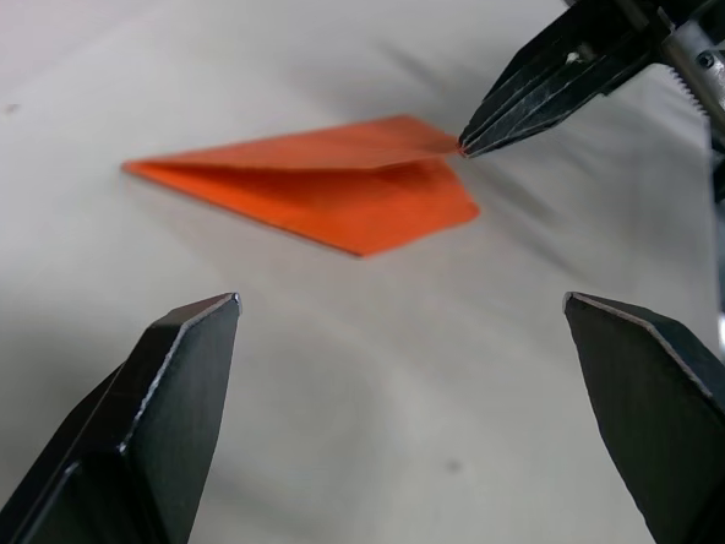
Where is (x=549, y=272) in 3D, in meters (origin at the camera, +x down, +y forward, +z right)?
(0.000, 0.212, 0.083)

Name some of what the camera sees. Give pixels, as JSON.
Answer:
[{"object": "paper airplane", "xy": [342, 189]}]

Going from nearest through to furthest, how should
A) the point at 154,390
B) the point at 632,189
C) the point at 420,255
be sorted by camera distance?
the point at 154,390 → the point at 420,255 → the point at 632,189

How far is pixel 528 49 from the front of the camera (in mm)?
179

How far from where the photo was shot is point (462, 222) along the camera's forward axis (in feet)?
0.698

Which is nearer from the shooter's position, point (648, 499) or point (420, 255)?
point (648, 499)

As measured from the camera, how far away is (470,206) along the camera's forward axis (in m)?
0.220

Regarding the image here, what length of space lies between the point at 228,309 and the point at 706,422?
7.8 centimetres

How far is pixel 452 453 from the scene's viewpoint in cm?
15.5

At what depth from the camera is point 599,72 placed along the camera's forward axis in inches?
6.77

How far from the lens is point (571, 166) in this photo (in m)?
0.265

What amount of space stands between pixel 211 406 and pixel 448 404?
0.101 meters

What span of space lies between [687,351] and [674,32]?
0.140m

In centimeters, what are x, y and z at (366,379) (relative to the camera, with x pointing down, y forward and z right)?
(3.6, 16.1, 0.1)

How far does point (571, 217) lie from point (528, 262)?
0.154 feet

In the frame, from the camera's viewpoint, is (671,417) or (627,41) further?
(627,41)

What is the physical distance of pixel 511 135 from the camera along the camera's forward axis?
0.587ft

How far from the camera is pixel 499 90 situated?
0.182 metres
